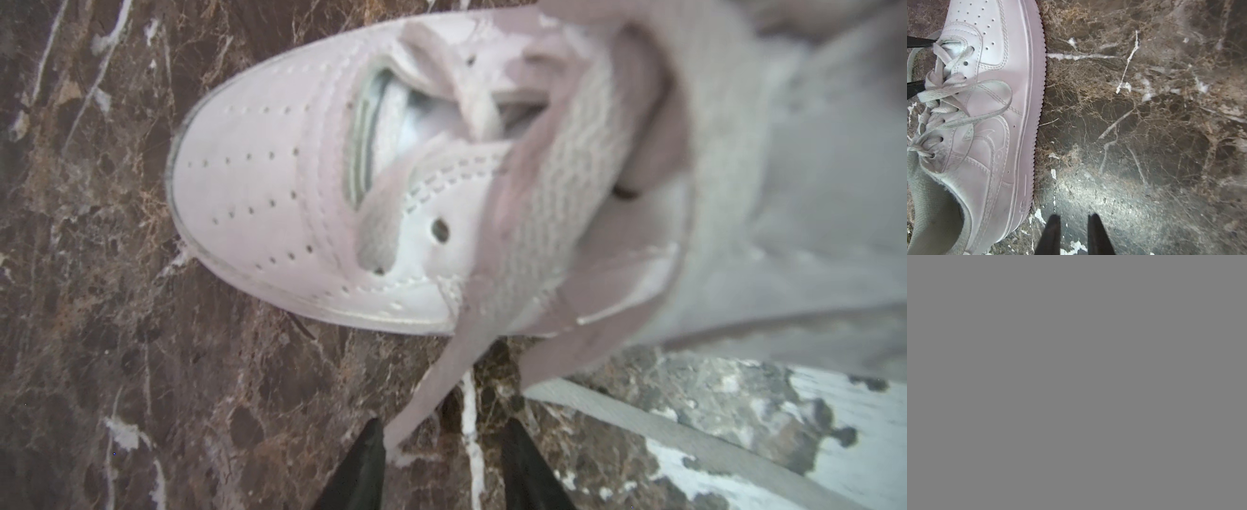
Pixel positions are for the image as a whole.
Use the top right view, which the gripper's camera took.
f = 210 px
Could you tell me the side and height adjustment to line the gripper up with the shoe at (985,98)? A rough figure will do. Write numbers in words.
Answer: Left three inches, then up zero inches
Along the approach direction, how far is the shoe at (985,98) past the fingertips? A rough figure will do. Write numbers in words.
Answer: Four inches
